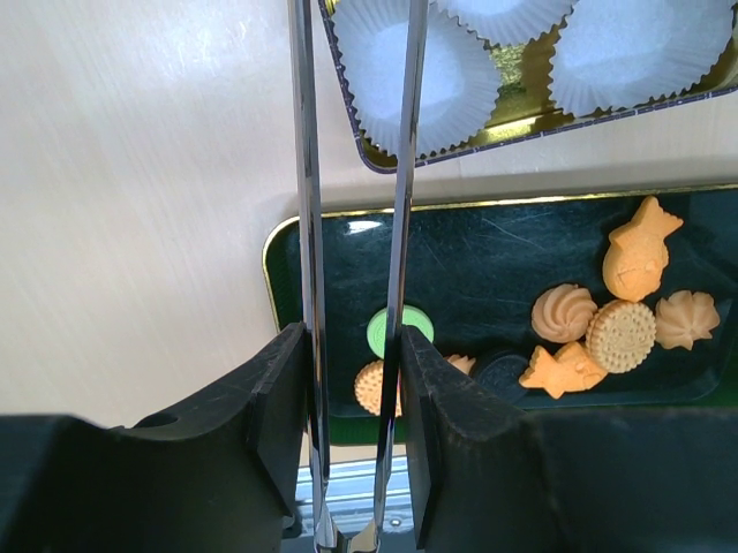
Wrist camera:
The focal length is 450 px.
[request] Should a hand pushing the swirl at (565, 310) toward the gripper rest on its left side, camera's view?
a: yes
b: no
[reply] b
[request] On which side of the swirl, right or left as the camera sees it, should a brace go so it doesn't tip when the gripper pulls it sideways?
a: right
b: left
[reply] b
